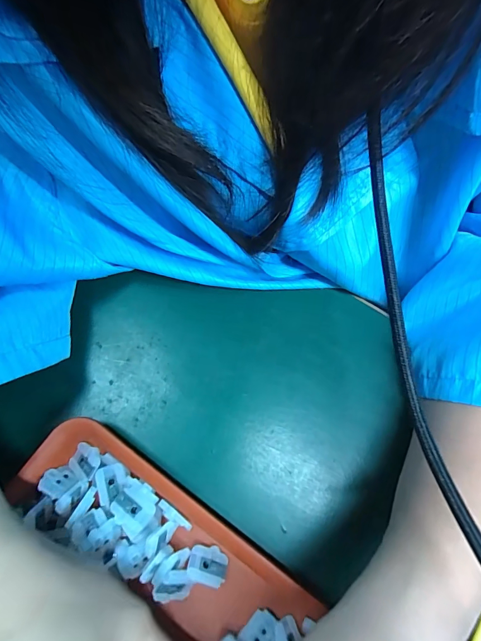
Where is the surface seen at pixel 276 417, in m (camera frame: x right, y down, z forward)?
(0.022, 0.060, 0.226)

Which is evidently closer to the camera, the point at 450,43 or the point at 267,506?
the point at 450,43

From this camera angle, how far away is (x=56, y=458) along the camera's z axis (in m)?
0.206

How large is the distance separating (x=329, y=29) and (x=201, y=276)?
137 millimetres

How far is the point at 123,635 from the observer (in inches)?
5.53

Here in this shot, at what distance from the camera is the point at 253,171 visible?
19.1 cm

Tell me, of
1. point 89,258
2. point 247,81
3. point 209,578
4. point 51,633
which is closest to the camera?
point 51,633

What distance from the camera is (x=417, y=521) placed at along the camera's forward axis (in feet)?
0.505

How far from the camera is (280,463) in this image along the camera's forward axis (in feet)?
0.711

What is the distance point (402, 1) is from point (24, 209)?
0.203m

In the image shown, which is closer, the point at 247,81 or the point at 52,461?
the point at 247,81

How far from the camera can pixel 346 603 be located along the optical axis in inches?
5.74

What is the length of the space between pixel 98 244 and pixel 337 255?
143 millimetres

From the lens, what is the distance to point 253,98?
169 millimetres

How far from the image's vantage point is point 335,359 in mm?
237

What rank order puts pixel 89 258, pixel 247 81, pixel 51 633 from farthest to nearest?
pixel 89 258, pixel 247 81, pixel 51 633

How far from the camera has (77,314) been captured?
234mm

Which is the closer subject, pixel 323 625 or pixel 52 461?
pixel 323 625

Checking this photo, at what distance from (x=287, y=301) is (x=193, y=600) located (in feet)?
0.591

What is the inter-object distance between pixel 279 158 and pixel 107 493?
198 millimetres

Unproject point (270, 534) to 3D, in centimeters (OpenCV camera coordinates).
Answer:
(1.7, 12.0, 20.4)

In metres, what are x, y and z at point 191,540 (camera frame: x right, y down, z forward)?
(-0.027, 0.121, 0.201)

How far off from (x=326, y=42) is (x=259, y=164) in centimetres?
5.7
